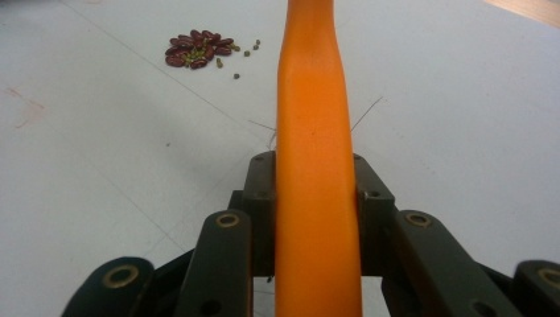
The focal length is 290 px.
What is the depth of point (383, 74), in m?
0.255
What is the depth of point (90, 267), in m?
0.168
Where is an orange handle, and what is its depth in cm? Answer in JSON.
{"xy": [317, 241], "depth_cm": 7.5}
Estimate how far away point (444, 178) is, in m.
0.205
